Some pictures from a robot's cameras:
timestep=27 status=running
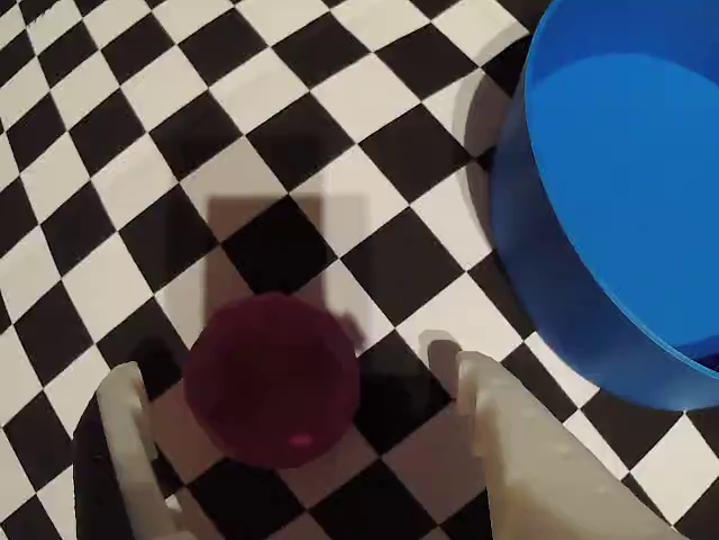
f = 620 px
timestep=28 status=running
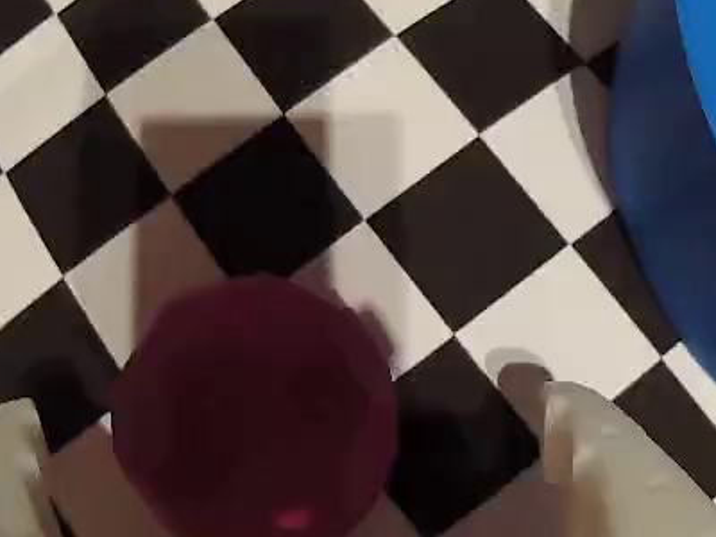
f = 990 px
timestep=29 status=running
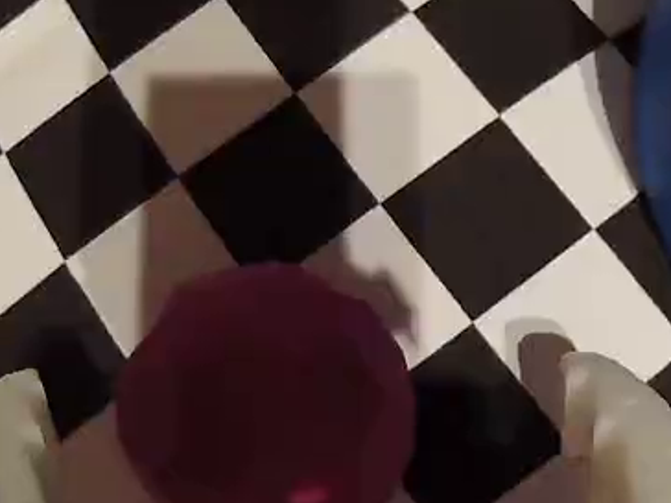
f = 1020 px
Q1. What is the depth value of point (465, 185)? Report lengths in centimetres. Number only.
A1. 13.5

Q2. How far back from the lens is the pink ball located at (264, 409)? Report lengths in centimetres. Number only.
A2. 10.2

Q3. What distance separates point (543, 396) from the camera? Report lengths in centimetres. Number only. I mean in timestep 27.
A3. 13.1

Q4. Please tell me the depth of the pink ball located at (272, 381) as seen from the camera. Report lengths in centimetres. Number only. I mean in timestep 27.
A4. 10.3

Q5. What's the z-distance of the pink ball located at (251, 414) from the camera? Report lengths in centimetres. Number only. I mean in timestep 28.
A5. 10.3

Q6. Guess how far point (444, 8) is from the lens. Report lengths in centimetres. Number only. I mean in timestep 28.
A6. 14.4

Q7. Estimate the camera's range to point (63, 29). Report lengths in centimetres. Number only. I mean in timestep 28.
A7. 14.9

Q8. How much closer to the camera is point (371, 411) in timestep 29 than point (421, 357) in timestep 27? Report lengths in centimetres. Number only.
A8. 2.8

